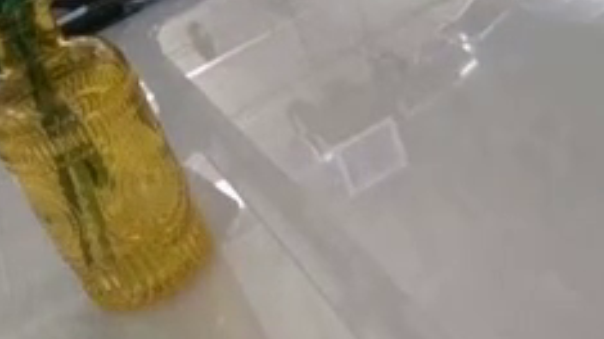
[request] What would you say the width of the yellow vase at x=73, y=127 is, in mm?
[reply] 57 mm
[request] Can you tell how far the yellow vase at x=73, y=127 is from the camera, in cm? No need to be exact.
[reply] 30 cm
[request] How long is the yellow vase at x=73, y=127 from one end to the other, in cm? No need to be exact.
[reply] 12 cm
